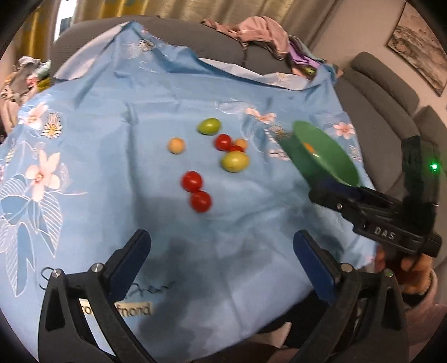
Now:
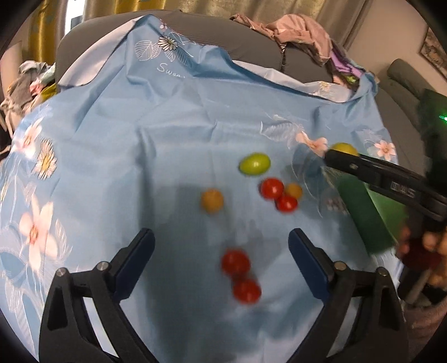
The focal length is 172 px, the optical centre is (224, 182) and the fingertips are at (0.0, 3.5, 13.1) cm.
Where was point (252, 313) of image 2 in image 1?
[207, 220]
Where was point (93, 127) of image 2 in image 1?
[90, 105]
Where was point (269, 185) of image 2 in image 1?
[220, 139]
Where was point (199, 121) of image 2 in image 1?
[169, 99]
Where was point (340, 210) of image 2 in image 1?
[281, 157]
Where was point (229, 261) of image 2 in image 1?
[187, 176]
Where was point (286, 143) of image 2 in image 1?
[237, 115]
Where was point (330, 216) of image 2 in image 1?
[272, 161]
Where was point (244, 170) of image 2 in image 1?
[201, 129]
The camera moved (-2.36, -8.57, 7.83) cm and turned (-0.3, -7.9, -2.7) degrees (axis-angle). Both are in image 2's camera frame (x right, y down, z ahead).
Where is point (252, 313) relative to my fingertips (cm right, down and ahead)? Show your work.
Match in image 1: (207, 220)
Lens distortion: too large to triangulate
Estimated depth ≈ 13.5 cm
Right of the camera ≈ 2.9 cm
Down from the camera ≈ 13.4 cm
Offset = (right, down, depth) - fingertips = (2.9, 13.4, 13.5) - (0.0, 3.5, 13.1) = (2.9, 9.9, 0.4) cm
Between the fingers? no
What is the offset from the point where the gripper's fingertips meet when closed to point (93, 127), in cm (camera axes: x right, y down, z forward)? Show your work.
Match in image 1: (90, 105)
Lens distortion: too large to triangulate
Estimated depth ≈ 19.1 cm
Right of the camera ≈ -19.5 cm
Down from the camera ≈ -8.3 cm
Offset = (right, down, depth) - fingertips = (-19.5, -8.3, 19.1) - (0.0, 3.5, 13.1) = (-19.5, -11.8, 6.0) cm
Between the fingers? no
